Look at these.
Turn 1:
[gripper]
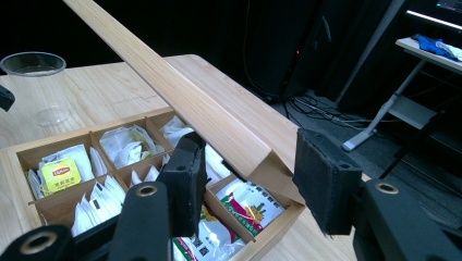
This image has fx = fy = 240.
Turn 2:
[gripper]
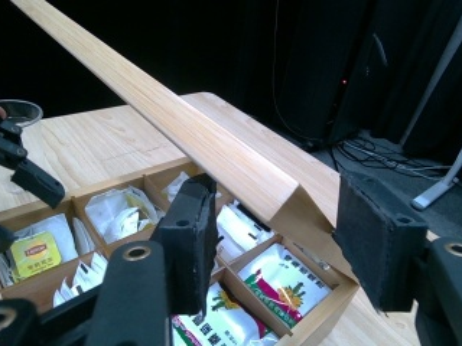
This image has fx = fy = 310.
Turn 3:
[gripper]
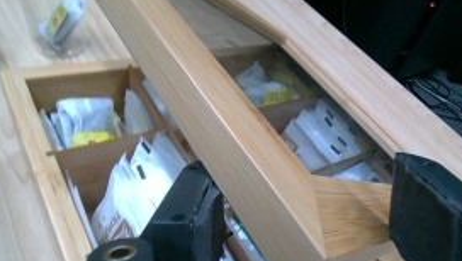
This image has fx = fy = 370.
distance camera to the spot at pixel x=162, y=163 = 0.7 feet
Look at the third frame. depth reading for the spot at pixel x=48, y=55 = 1.3 feet
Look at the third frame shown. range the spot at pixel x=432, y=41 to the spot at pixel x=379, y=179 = 5.5 feet
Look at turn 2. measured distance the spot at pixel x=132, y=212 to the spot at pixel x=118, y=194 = 0.1 feet
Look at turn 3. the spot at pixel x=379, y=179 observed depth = 0.9 feet
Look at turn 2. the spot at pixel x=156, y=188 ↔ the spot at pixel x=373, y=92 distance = 6.3 feet
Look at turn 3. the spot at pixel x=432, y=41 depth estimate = 5.4 feet
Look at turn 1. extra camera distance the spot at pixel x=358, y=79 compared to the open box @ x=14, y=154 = 5.8 feet
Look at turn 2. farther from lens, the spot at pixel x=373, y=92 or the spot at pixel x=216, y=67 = the spot at pixel x=373, y=92
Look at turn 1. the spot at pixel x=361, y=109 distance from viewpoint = 7.0 feet
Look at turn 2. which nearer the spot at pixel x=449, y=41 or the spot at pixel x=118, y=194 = the spot at pixel x=118, y=194
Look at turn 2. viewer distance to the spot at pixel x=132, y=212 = 0.9 feet
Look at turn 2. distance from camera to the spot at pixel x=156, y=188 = 1.0 feet
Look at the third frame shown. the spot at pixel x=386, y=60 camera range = 5.4 feet
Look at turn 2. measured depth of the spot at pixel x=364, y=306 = 1.1 feet
